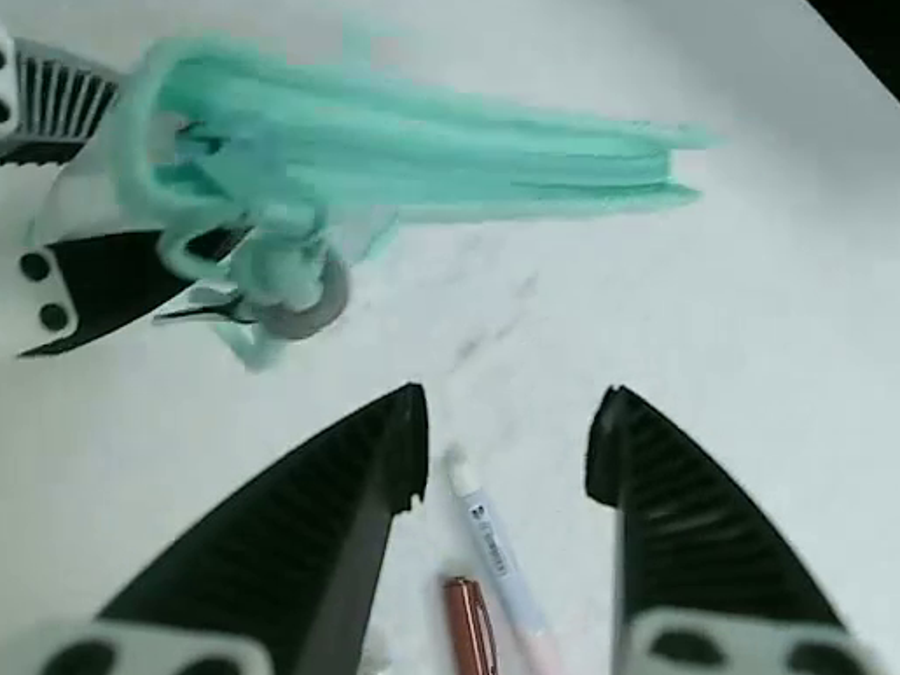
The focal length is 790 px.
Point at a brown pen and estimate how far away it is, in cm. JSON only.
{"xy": [470, 630], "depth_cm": 32.6}
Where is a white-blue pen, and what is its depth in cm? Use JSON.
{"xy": [490, 541], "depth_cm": 34.5}
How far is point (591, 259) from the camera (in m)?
0.397
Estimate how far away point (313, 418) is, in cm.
33.2
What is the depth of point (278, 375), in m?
0.332
